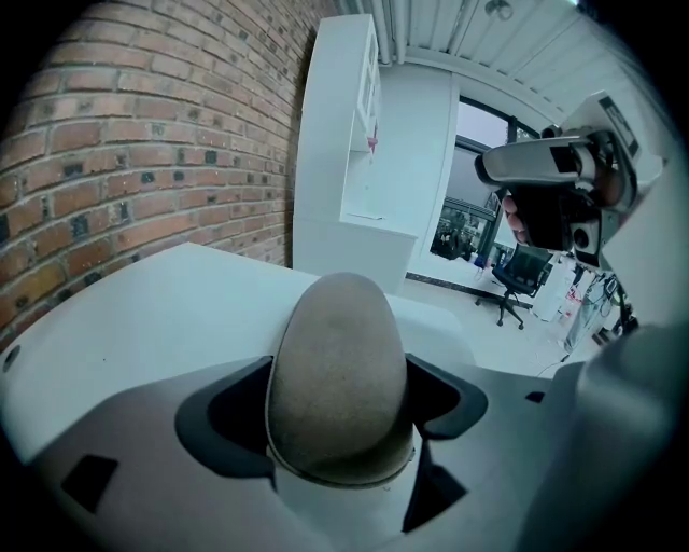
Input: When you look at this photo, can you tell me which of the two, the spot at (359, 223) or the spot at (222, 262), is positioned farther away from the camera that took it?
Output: the spot at (359, 223)
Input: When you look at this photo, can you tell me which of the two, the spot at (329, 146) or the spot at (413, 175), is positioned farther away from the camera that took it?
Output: the spot at (413, 175)
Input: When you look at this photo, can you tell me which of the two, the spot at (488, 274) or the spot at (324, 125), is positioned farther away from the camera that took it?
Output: the spot at (488, 274)
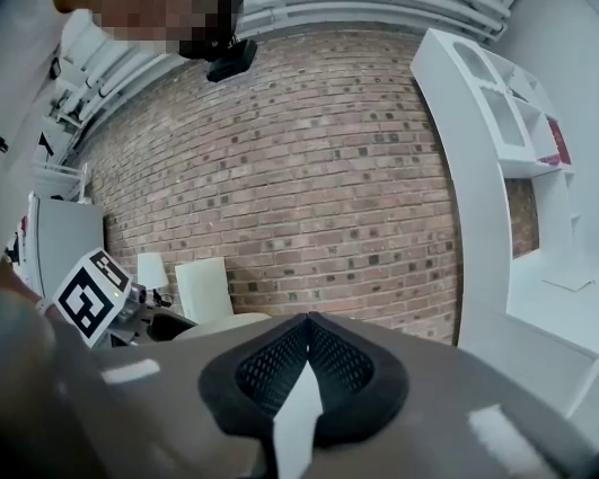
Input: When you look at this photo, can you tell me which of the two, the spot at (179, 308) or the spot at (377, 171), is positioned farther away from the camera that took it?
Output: the spot at (179, 308)
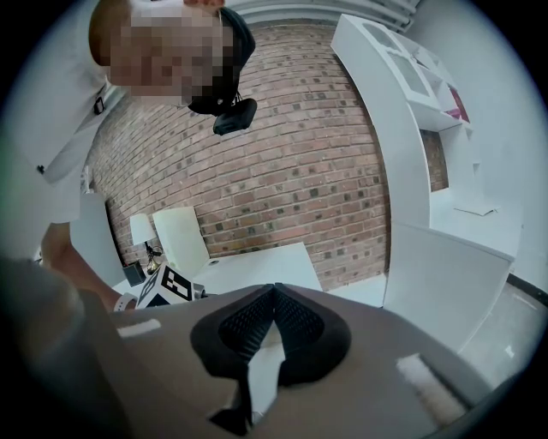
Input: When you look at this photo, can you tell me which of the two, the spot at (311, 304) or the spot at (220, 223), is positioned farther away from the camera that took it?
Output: the spot at (220, 223)
